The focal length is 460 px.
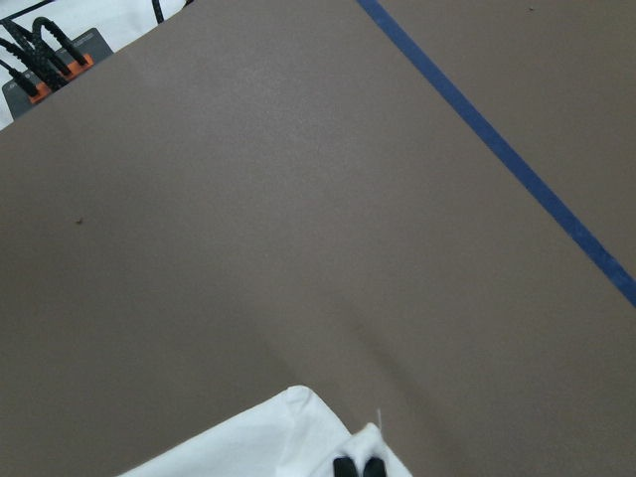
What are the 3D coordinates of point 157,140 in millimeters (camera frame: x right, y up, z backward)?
(-96, 57, -272)

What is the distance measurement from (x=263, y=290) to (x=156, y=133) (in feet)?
0.38

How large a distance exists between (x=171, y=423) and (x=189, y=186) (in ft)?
0.42

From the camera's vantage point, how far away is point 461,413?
0.760 feet

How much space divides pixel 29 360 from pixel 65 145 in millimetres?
124

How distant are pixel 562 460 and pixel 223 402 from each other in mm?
171

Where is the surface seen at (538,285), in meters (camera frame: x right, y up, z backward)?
(0.116, -0.026, -0.245)

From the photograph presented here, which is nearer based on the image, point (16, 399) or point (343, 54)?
point (16, 399)

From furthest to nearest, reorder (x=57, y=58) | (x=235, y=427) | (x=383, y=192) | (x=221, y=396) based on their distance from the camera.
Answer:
1. (x=57, y=58)
2. (x=383, y=192)
3. (x=221, y=396)
4. (x=235, y=427)

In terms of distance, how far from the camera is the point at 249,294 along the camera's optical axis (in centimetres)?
25.0

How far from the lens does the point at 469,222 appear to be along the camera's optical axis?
254mm

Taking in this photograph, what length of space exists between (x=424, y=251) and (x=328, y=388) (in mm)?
89

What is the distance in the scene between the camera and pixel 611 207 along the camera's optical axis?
9.94 inches

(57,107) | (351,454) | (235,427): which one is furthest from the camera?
(57,107)

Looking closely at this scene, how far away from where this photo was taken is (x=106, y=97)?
0.919ft

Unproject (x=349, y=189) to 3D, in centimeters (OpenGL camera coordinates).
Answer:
(1.7, 2.7, -26.1)

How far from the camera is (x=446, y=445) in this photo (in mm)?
229

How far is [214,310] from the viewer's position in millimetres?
248

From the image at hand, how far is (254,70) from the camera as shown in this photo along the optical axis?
0.28 meters

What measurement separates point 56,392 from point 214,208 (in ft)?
0.42

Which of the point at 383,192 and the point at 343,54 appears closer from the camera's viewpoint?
the point at 383,192

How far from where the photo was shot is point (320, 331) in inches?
9.59

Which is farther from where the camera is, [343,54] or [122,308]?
[343,54]
